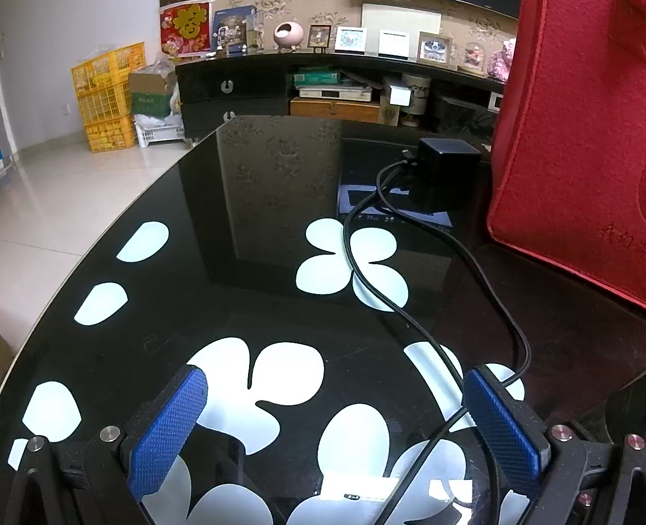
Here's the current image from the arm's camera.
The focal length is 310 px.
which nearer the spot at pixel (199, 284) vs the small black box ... The spot at pixel (199, 284).
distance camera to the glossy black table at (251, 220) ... 25.0 cm.
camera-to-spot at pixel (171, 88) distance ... 127.0 cm.
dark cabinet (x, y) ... (292, 89)
